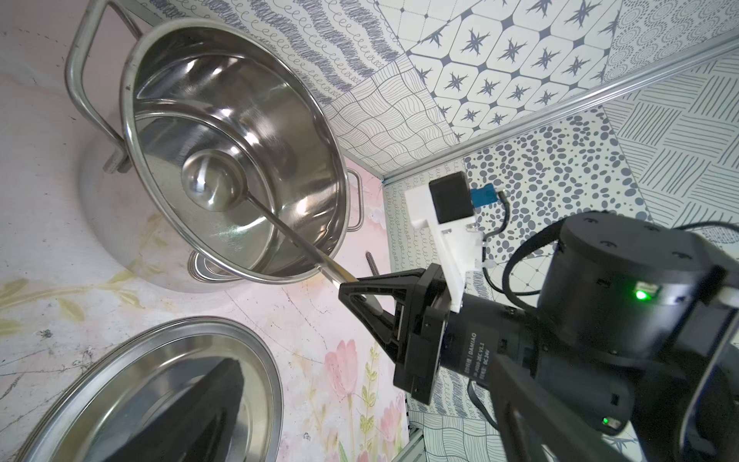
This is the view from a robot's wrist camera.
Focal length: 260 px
**The spoon located at (214, 178) is to the right of the end effector, true?**
no

**In this wrist-cam shot, should you move up or down to point straight at the steel lid located at (144, 374)?**
down

**How far in front of the end effector tip, along its axis, is the spoon located at (214, 178)?**
23.6 cm

**Tool tip moves 20 cm along its heading. Still short of the steel lid located at (144, 374) afterwards?**
no

**Tell me which way, left or right, the TCP should go for the steel lid located at (144, 374).**
left

